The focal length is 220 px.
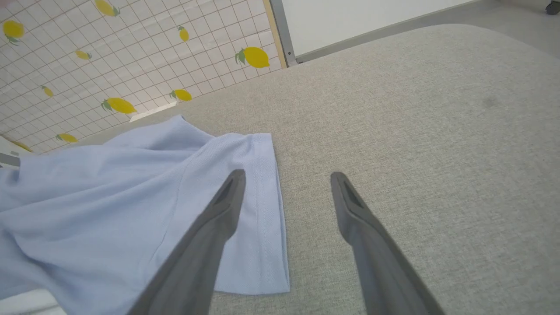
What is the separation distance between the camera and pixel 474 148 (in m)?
0.17

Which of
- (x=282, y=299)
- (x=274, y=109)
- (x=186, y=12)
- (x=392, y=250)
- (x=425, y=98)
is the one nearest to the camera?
(x=392, y=250)

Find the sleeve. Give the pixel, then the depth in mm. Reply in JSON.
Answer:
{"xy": [258, 210], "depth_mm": 177}

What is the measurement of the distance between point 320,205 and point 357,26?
0.97m

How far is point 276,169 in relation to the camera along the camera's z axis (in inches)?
7.80

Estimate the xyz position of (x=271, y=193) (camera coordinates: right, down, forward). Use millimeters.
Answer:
(-7, 30, 183)

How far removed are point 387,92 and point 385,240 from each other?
216mm

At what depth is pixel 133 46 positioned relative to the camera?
0.67 m

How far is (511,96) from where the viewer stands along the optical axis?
0.20m

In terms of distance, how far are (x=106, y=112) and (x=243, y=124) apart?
853 millimetres

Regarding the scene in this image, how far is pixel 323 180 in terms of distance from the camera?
0.18 meters

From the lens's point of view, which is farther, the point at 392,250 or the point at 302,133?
the point at 302,133

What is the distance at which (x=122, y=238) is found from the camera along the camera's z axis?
184 millimetres

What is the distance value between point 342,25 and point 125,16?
77.1 cm

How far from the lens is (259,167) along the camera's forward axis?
0.654 feet

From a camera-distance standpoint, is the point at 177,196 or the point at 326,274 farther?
the point at 177,196

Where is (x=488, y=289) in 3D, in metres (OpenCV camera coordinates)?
(0.118, 0.075, 0.117)

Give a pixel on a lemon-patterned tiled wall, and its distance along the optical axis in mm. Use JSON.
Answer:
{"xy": [131, 57], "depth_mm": 692}

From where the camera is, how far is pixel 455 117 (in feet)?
0.65
